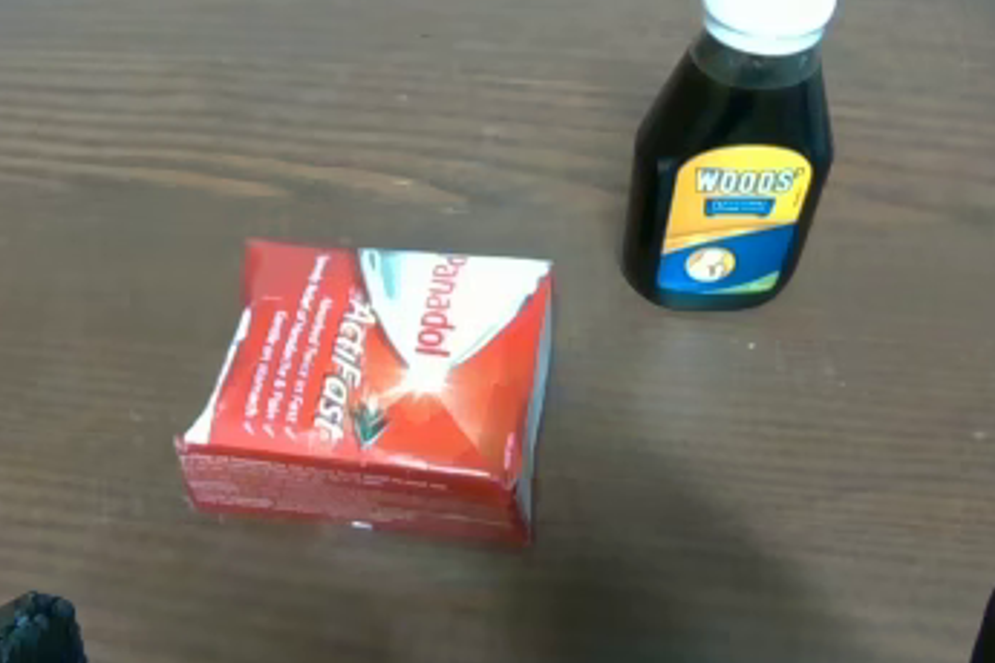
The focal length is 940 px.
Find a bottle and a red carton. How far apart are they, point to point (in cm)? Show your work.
Bottle: pixel (733, 145), depth ≈ 23.4 cm
Red carton: pixel (367, 425), depth ≈ 21.9 cm
Offset in the image plane ≈ 11.2 cm
Depth offset = 23.4 - 21.9 = 1.5 cm
Straight-line distance = √(offset in the image plane² + depth offset²) = √(11.2² + 1.5²) = 11.3 cm
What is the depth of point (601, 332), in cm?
27.9
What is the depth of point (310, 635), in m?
0.22
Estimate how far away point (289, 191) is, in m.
0.32
